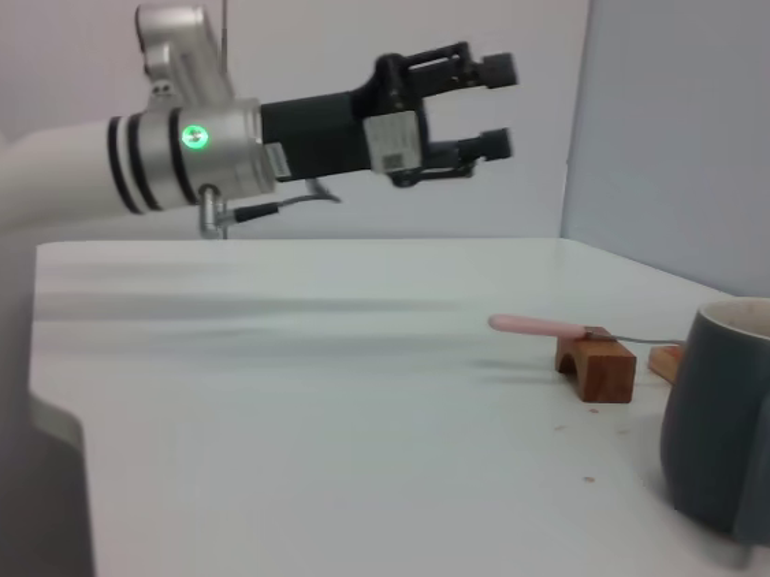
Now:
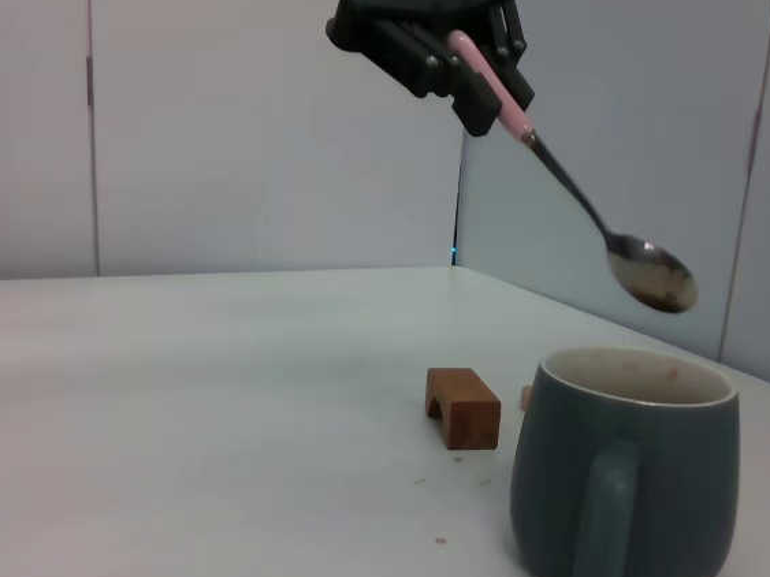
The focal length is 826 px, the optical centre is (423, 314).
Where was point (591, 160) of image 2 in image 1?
[710, 130]
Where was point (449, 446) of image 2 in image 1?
[584, 399]
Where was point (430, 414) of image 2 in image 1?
[560, 370]
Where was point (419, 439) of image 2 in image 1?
[553, 392]
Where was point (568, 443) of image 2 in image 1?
[729, 386]
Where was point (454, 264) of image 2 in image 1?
[562, 237]
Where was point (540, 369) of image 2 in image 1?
[701, 317]
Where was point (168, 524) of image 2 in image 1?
[337, 453]
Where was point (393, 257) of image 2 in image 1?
[500, 229]
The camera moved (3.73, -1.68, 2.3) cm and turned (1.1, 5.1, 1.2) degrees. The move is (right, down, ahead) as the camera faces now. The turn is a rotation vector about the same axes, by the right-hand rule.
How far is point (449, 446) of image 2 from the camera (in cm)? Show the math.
Same point in image 1: (584, 399)
Lens distortion: small
With the camera's turn undone = (584, 399) rotated by (-1.1, -5.1, -1.2) degrees = (511, 411)
Disparity in x = 511 - 449 = 62 px
Pixels from centre = 511 - 423 = 88 px
Depth = (focal length * move right - pixels from centre * move ahead) / disparity = (826 * 3.73 - 88 * 2.3) / 62 = (3080.98 - 202.4) / 62 = 2878.58 / 62 = 46.4 cm
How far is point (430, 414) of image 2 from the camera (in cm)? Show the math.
Same point in image 1: (560, 370)
Lens distortion: small
With the camera's turn undone = (560, 370) rotated by (-1.1, -5.1, -1.2) degrees = (487, 383)
Disparity in x = 487 - 430 = 57 px
Pixels from centre = 487 - 423 = 64 px
Depth = (focal length * move right - pixels from centre * move ahead) / disparity = (826 * 3.73 - 64 * 2.3) / 57 = (3080.98 - 147.2) / 57 = 2933.78 / 57 = 51.5 cm
